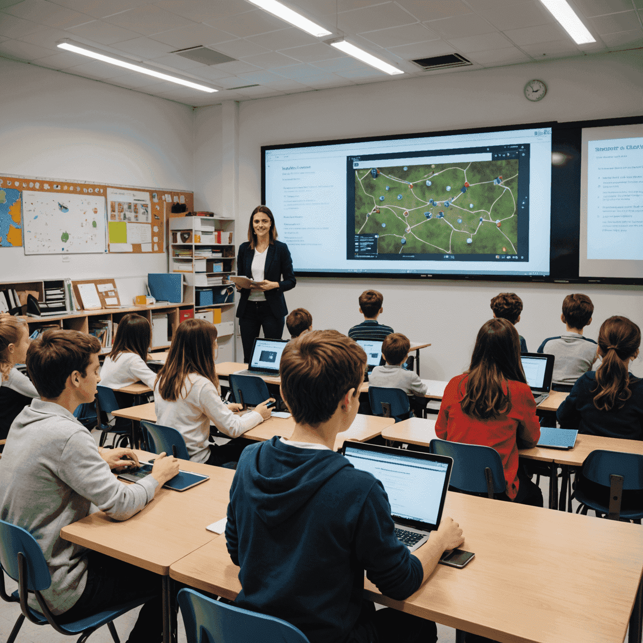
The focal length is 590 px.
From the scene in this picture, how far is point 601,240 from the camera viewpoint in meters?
5.44

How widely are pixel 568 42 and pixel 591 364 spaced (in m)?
2.94

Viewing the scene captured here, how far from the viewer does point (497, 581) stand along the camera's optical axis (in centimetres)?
144

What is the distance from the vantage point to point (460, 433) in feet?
8.09

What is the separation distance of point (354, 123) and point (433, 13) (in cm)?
217

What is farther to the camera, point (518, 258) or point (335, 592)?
point (518, 258)

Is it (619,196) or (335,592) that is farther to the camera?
(619,196)

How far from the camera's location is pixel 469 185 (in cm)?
595

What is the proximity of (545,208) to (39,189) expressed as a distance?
489 cm

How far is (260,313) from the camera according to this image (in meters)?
5.36

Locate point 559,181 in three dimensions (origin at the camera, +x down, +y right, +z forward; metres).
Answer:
(-1.30, 2.22, 5.54)

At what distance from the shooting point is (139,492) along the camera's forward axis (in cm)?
189

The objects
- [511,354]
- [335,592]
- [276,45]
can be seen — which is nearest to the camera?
[335,592]

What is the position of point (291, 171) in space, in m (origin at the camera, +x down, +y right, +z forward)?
(-1.76, -0.36, 6.96)

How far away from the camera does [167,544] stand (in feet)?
5.52

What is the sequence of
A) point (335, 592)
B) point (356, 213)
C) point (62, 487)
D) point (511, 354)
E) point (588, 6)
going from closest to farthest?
point (335, 592) < point (62, 487) < point (511, 354) < point (588, 6) < point (356, 213)

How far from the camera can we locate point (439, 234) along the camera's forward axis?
617cm

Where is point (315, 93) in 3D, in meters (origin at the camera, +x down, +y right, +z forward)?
(-2.60, -0.07, 6.80)

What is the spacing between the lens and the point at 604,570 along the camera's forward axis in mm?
1484

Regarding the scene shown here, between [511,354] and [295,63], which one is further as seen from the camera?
[295,63]

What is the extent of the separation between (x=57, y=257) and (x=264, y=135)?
2.81m

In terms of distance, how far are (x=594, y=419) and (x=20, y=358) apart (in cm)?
308

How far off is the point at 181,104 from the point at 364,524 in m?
7.17
